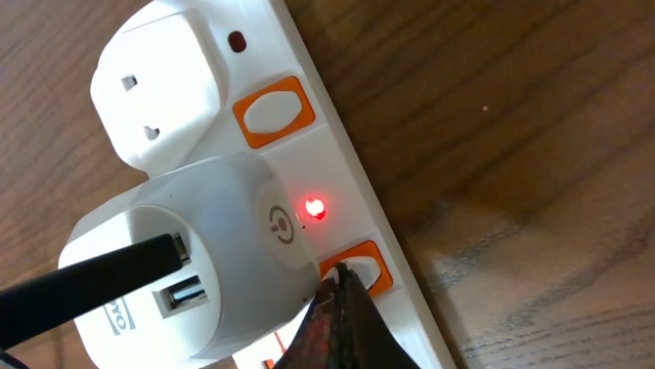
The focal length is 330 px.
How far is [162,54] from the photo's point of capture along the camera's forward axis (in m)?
0.104

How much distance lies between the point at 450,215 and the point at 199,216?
83 mm

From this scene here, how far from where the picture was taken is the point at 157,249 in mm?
68

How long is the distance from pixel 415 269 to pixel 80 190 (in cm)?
16.9

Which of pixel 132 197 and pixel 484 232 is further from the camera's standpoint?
pixel 484 232

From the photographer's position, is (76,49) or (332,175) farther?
(76,49)

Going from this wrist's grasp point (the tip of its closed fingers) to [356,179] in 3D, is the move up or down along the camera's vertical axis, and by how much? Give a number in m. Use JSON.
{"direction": "up", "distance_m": 0.036}

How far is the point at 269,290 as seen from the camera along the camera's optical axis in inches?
3.02

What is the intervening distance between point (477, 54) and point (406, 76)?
2.2 centimetres

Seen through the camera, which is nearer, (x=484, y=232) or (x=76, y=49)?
(x=484, y=232)

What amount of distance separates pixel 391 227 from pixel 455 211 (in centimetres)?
2.3

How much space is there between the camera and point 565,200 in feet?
0.338

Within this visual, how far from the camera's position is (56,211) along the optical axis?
0.178m

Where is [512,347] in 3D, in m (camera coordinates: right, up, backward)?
(0.065, -0.057, -0.115)

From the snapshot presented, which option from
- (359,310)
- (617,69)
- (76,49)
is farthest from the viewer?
(76,49)

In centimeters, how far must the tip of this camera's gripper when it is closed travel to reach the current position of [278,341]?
3.1

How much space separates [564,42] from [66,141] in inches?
8.49

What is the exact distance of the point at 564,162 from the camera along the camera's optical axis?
10.2 cm

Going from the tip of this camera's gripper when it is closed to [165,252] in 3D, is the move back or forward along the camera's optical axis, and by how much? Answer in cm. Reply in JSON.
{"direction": "back", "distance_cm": 2.5}

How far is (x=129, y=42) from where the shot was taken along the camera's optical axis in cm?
10.8

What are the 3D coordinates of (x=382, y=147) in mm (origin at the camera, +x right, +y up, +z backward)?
(21, 13, -118)

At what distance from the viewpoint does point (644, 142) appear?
9.5 cm

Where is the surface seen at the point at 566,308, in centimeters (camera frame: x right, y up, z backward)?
(7.9, -4.1, -10.8)

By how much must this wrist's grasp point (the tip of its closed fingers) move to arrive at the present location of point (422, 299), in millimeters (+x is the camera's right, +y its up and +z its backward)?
(34, -6, -21)

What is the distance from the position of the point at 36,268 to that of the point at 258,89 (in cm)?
18.8

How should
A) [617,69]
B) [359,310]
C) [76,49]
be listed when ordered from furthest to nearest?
1. [76,49]
2. [617,69]
3. [359,310]

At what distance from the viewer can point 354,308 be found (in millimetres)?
74
